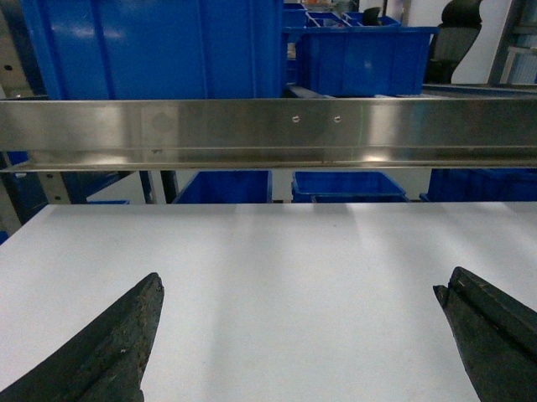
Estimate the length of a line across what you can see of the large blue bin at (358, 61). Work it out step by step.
Physical size ≈ 34.3 cm
Endpoints: (297, 61), (426, 61)
Size in the image = 426 - 297 = 129 px
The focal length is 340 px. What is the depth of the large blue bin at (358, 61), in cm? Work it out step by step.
Depth = focal length × physical size / size in the image = 340 × 34.3 / 129 = 90.4 cm
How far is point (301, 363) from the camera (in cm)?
31.7
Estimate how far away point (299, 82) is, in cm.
97.6
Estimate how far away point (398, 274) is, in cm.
42.3
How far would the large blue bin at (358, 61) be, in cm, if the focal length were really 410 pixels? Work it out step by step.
Depth = focal length × physical size / size in the image = 410 × 34.3 / 129 = 109.0 cm
